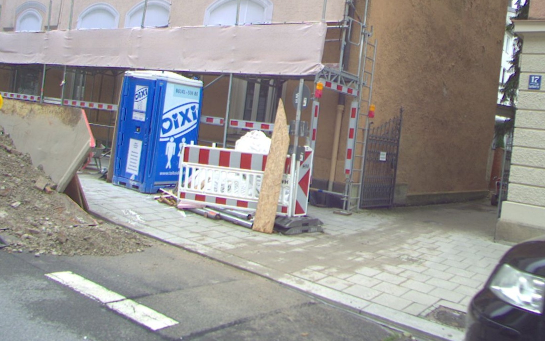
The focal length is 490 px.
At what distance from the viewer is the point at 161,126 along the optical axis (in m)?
9.58

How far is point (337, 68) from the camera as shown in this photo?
932 centimetres

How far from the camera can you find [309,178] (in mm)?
8053

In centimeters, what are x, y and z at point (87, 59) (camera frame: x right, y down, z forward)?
(-481, -281, 1322)

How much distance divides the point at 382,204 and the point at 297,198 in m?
4.00

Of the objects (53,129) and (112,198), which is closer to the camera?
(53,129)

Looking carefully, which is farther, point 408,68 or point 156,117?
point 408,68

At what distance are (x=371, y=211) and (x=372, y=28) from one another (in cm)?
383

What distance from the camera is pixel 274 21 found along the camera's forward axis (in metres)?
10.2

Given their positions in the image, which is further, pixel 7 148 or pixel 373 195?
pixel 373 195

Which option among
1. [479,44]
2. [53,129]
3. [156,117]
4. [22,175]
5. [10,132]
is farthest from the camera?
[479,44]

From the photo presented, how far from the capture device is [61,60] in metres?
13.9

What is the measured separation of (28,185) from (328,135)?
590cm

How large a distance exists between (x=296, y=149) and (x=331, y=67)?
2.61 m

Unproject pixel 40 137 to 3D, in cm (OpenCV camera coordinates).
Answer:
(-364, -52, 815)

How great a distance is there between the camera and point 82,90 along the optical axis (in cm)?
1758

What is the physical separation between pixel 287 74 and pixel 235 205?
2.55m

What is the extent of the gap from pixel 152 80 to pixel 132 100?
0.83m

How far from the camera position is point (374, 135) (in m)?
10.6

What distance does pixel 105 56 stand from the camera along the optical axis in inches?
502

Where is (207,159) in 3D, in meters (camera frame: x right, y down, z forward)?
(-1.07, -0.18, 8.45)

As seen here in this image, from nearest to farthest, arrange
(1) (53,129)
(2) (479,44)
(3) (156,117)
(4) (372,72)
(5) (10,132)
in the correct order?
(1) (53,129) < (5) (10,132) < (3) (156,117) < (4) (372,72) < (2) (479,44)

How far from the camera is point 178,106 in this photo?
387 inches
